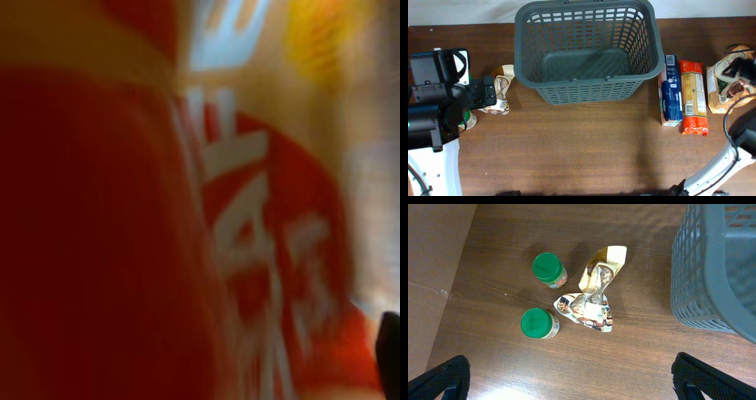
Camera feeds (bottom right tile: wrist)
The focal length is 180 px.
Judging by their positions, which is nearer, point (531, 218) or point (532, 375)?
point (532, 375)

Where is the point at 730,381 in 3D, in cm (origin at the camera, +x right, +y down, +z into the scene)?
(5.4, 2.9, 6.4)

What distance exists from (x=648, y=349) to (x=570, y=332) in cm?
19.2

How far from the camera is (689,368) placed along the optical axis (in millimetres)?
83

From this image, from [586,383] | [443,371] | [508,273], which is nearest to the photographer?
[443,371]

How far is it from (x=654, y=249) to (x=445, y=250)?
1.924ft

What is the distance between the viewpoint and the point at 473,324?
1.647 feet

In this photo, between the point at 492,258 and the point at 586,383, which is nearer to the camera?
the point at 586,383

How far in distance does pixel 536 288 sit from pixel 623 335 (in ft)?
0.865

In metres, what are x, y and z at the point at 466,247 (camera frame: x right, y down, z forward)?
(-0.372, -0.176, 0.563)

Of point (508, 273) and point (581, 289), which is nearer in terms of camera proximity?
point (581, 289)

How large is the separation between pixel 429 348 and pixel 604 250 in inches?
22.13

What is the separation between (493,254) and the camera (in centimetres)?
53.9

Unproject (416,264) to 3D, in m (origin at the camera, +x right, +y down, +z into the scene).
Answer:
(-0.415, -0.096, 0.436)

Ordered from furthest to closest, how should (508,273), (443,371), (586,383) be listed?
(508,273) > (586,383) > (443,371)

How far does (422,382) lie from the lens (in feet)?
0.216

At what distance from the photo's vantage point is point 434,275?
485mm

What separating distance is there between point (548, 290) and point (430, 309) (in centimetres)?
33.4

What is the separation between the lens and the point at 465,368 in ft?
0.302

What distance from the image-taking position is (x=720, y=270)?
16.6 centimetres

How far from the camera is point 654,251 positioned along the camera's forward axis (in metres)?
0.456

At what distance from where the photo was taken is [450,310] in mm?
524

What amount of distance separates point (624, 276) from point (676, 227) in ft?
0.626
